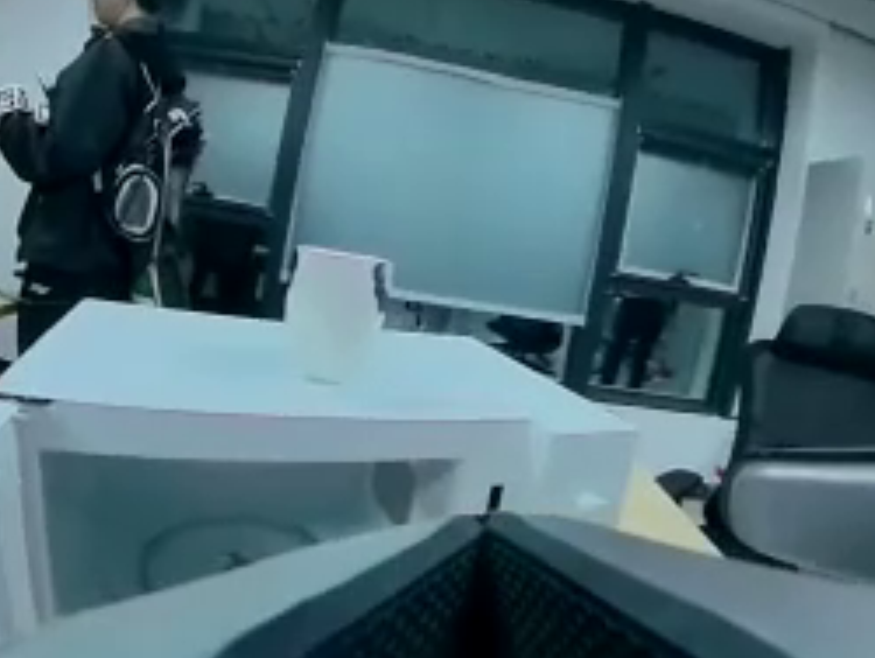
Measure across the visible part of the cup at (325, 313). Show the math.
Real span ≈ 7.2 cm
Edge pixels: (285, 313), (383, 313)
Apparent span = 383 − 285 = 98 px
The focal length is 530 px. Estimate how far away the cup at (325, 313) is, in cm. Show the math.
Distance from the camera = focal length × real span ÷ apparent span = 530 × 7.2 ÷ 98 = 38.9 cm
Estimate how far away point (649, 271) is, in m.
2.69
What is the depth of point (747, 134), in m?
2.71
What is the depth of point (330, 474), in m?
0.55
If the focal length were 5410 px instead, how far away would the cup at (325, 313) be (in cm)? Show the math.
Distance from the camera = focal length × real span ÷ apparent span = 5410 × 7.2 ÷ 98 = 397.5 cm
